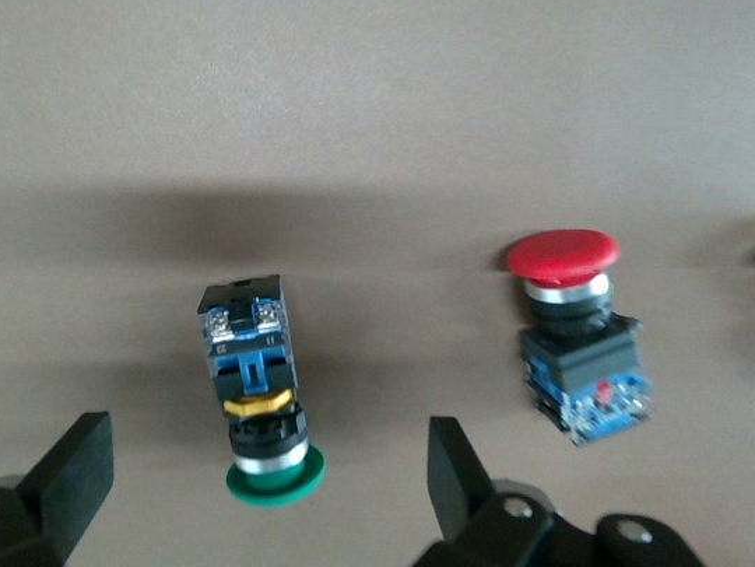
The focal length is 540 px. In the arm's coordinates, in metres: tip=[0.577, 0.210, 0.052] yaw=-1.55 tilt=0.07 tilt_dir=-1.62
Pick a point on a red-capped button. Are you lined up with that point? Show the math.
Red-capped button: at (573, 336)
Where the gripper would land: (274, 401)
Gap right in the picture ≈ 0.116 m
Gap up in the picture ≈ 0.014 m
Picture right, in the arm's axes = (cos(yaw), sin(yaw)) = (cos(-1.55), sin(-1.55)) = (0.021, -1.000)
Picture up, in the arm's axes = (-sin(yaw), cos(yaw)) = (1.000, 0.021)
Move = gap right * picture right + gap up * picture up = 0.116 * (0.021, -1.000) + 0.014 * (1.000, 0.021) = (0.016, -0.116) m
Target = tip + move = (0.577, 0.210) + (0.016, -0.116) = (0.593, 0.094) m
Length of the move = sqrt(0.016^2 + (-0.116)^2) = 0.117 m
Lined up (within 0.02 m)? 0.117 >= 0.02, so no
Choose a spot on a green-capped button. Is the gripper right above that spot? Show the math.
Green-capped button: at (259, 394)
Where the gripper would land: (274, 401)
Gap right in the picture ≈ -0.005 m
Gap up in the picture ≈ 0.002 m
Picture right, in the arm's axes = (cos(yaw), sin(yaw)) = (cos(-1.55), sin(-1.55)) = (0.021, -1.000)
Picture up, in the arm's axes = (-sin(yaw), cos(yaw)) = (1.000, 0.021)
Move = gap right * picture right + gap up * picture up = -0.005 * (0.021, -1.000) + 0.002 * (1.000, 0.021) = (0.002, 0.005) m
Target = tip + move = (0.577, 0.210) + (0.002, 0.005) = (0.579, 0.215) m
Length of the move = sqrt(0.002^2 + 0.005^2) = 0.005 m
Lined up (within 0.02 m)? 0.005 < 0.02, so yes
